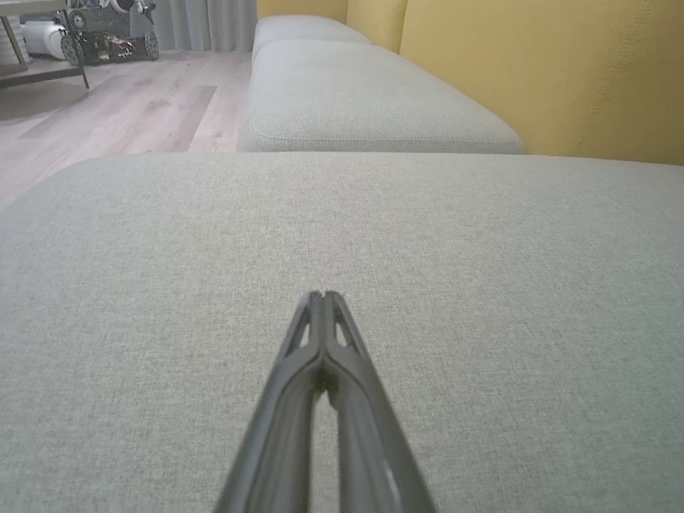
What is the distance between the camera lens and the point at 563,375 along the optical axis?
0.700 ft

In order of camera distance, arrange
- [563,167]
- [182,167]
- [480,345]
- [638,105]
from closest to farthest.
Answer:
[480,345], [182,167], [563,167], [638,105]

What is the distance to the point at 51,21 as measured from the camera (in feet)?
7.951

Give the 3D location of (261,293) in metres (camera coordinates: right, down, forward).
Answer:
(-0.056, 0.025, 0.239)

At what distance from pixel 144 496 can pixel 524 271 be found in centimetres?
28.3

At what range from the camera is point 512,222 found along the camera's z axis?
328 millimetres

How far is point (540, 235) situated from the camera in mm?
317

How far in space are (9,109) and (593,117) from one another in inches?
92.82

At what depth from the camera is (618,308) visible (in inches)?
10.09

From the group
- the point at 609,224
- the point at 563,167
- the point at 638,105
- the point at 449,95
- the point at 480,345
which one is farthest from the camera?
the point at 449,95

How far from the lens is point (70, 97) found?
1810 millimetres

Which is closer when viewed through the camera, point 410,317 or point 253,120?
point 410,317

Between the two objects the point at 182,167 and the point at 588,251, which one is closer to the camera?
the point at 588,251

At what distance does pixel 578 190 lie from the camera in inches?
15.72

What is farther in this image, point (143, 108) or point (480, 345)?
point (143, 108)

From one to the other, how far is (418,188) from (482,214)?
2.76 inches

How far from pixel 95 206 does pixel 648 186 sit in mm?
624

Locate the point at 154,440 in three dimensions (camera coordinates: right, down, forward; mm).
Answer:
(-93, 92, 163)

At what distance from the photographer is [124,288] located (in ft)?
0.768

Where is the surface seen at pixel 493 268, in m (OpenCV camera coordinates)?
(0.117, 0.010, 0.276)

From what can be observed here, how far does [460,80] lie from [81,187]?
39.23 inches

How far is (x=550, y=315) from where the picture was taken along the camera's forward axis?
0.246 meters

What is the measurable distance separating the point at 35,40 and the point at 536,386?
3.770m
